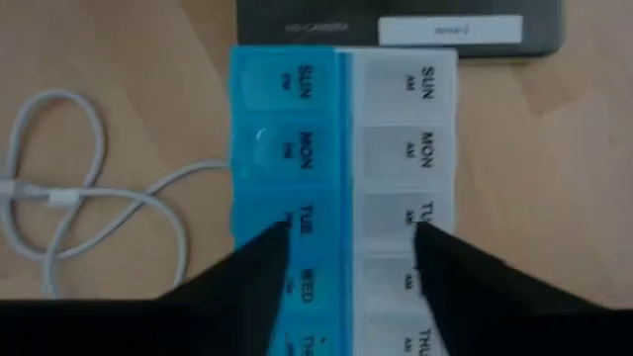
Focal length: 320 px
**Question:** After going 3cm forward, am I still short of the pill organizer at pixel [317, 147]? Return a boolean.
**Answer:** False

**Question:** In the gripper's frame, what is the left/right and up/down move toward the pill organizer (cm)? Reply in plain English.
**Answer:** Before approaching the pill organizer, the arm must first move 1.1cm left and 2.6cm up.

